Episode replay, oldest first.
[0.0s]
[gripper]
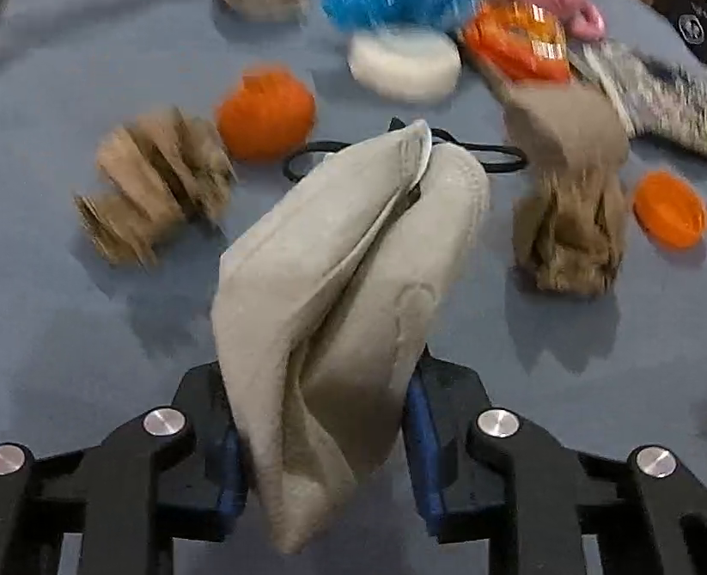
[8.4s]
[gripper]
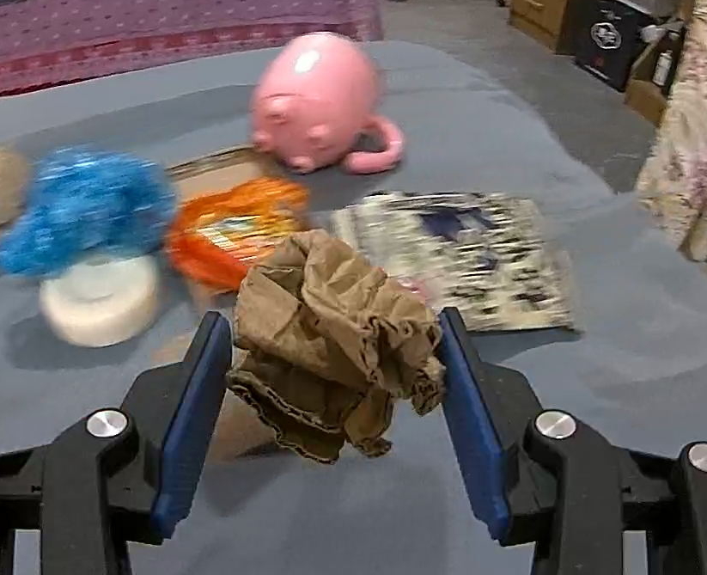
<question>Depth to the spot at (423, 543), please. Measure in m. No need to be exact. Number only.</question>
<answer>0.18</answer>
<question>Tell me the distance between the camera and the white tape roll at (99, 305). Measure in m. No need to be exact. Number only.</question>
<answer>0.23</answer>
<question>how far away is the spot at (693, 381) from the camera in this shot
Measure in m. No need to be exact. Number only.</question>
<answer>0.23</answer>
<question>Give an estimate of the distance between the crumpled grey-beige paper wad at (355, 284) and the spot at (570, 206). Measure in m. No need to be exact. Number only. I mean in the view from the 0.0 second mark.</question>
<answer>0.11</answer>
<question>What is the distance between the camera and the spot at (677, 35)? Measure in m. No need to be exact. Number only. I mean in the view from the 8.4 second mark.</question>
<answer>1.40</answer>
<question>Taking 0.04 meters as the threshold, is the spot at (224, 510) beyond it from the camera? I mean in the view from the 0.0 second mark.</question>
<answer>yes</answer>
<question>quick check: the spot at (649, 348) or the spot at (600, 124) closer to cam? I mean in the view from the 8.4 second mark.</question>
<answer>spot at (649, 348)</answer>
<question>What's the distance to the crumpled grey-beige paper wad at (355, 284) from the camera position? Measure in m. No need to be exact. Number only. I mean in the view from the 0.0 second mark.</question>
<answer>0.09</answer>
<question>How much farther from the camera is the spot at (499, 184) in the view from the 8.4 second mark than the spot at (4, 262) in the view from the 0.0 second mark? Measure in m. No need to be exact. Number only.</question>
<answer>0.18</answer>
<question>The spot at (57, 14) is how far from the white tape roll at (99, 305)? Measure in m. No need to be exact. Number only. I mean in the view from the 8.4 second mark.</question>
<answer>1.03</answer>
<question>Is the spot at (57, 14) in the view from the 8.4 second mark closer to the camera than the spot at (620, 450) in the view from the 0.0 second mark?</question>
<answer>no</answer>
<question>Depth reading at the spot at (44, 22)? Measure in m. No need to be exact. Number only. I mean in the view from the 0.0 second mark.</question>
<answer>0.23</answer>
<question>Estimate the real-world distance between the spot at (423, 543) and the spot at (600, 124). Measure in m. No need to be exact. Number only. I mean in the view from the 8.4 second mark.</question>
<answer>1.63</answer>
